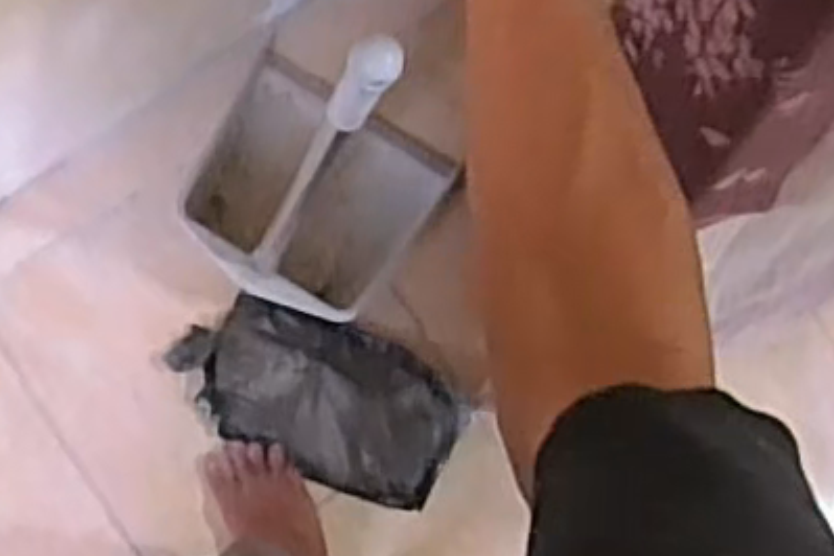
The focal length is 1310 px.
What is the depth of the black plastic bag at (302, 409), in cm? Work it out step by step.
Edges: (184, 331), (449, 460)
Actual size ≈ 32.1 cm
Size in pixels = √((449 − 184)² + (460 − 331)²) = 295 px
Depth = focal length × actual size ÷ size in pixels = 1310 × 32.1 ÷ 295 = 142.5 cm
